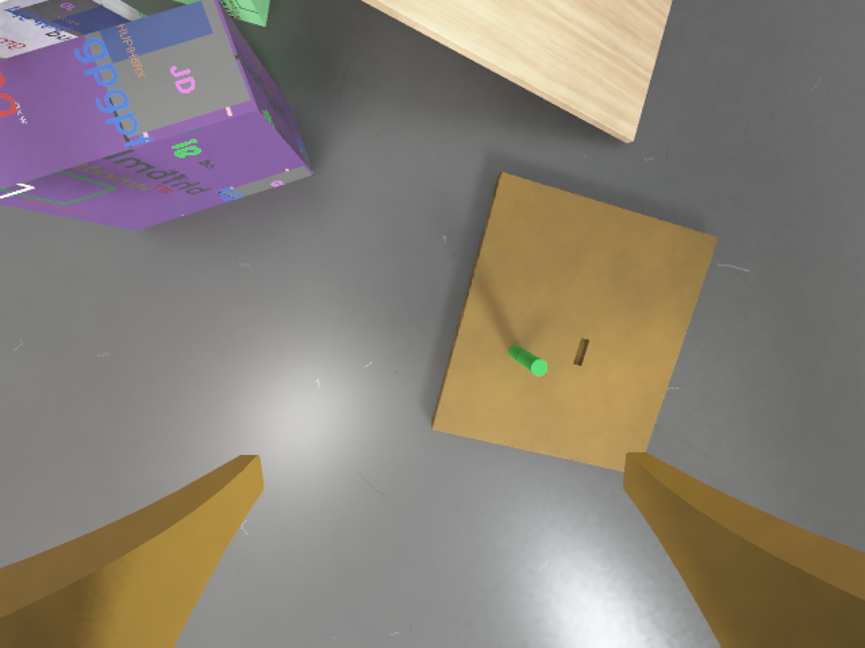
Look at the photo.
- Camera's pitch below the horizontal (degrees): 82
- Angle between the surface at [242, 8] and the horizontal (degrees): 90
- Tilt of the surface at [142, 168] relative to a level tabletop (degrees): 90
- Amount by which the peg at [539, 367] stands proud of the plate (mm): 36
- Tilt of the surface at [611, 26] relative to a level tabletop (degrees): 17
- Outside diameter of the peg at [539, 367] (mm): 8
